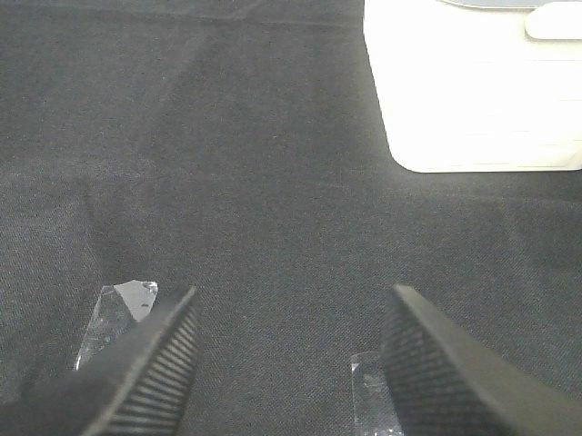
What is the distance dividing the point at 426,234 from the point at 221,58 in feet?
1.174

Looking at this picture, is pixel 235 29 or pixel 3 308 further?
pixel 235 29

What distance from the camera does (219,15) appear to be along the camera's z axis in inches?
26.47

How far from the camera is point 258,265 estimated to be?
1.337 feet

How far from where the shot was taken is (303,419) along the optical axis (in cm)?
32.8

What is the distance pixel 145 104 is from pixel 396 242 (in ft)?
1.094

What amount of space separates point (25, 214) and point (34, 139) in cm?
10.7

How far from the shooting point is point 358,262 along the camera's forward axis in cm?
40.9

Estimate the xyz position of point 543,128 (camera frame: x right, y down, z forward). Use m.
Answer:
(0.227, -0.067, 0.415)

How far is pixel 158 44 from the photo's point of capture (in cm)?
62.3

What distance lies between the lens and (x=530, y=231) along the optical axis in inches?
17.01

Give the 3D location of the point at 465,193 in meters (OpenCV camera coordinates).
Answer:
(0.176, -0.009, 0.462)

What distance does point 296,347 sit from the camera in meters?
0.360

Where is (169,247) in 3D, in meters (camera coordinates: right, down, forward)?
(-0.112, 0.042, 0.418)

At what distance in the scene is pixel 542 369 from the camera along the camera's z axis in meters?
0.350

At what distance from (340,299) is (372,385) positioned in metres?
0.073

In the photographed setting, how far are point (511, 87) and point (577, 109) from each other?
0.218 ft

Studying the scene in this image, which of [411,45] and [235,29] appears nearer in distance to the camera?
[411,45]

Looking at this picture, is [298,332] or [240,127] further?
[240,127]

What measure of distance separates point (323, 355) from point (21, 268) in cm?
27.2

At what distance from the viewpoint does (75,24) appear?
2.127 ft
